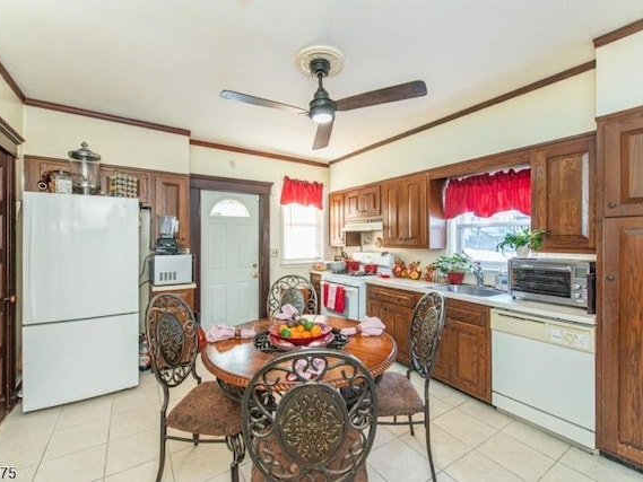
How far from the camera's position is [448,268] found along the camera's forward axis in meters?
3.35

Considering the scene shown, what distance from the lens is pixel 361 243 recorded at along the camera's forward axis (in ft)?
15.5

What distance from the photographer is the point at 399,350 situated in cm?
340

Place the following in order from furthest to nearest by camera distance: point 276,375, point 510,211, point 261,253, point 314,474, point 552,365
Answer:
point 261,253 > point 510,211 > point 552,365 > point 276,375 > point 314,474

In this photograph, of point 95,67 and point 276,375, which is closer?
point 276,375

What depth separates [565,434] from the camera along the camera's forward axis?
84.8 inches

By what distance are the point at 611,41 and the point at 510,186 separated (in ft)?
4.04

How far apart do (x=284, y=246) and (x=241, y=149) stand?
1.52 m

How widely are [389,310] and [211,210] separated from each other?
2.59m

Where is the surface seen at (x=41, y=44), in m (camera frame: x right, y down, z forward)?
(-1.87, -1.31, 2.09)

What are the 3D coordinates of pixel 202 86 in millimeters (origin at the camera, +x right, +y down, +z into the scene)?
(-1001, -1302, 2657)

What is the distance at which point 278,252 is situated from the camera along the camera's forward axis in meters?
4.74

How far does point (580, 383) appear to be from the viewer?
2.10 m

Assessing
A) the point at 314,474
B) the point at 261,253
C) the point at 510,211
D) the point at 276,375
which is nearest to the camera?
the point at 314,474

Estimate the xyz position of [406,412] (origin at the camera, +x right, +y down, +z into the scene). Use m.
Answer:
(0.46, 0.94, 1.75)

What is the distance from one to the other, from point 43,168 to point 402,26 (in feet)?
11.1

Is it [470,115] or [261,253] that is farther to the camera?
[261,253]

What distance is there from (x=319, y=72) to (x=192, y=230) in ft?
8.78

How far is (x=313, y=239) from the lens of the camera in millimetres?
5155

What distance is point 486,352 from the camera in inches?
102

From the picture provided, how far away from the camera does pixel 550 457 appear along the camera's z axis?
2031 mm

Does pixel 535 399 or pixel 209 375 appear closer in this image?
pixel 535 399

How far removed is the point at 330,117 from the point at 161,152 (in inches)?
97.0
